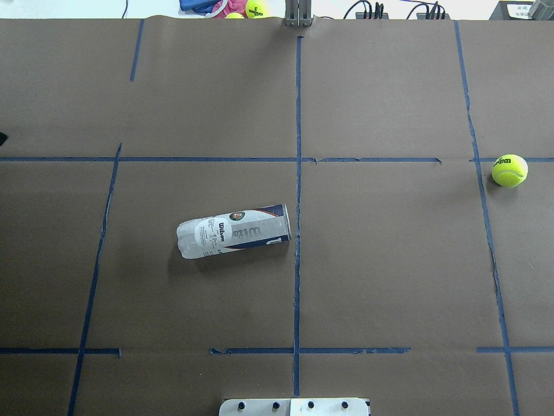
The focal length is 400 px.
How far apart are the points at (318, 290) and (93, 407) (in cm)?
45.0
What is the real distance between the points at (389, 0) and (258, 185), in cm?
74.2
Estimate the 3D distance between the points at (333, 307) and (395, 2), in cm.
93.2
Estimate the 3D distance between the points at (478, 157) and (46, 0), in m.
1.29
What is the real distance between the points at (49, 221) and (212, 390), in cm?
48.5
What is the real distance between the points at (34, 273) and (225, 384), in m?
0.44
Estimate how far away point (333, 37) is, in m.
1.02
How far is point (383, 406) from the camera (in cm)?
72.2
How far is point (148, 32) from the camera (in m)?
1.01
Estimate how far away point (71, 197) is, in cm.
85.9
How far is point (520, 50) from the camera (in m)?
1.01
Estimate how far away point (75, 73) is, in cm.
97.4
